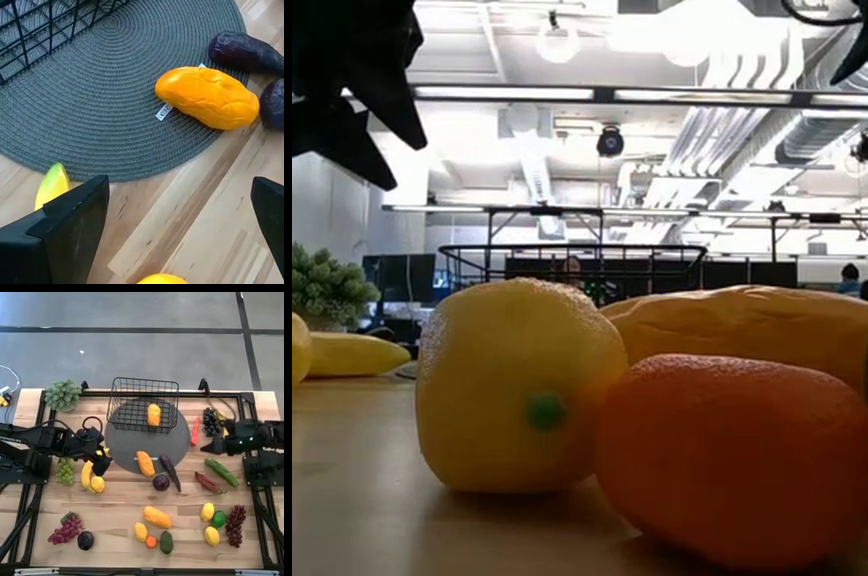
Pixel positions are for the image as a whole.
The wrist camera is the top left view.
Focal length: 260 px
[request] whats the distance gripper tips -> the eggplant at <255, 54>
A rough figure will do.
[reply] 25 centimeters away.
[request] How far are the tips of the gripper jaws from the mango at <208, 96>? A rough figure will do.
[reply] approx 16 centimeters
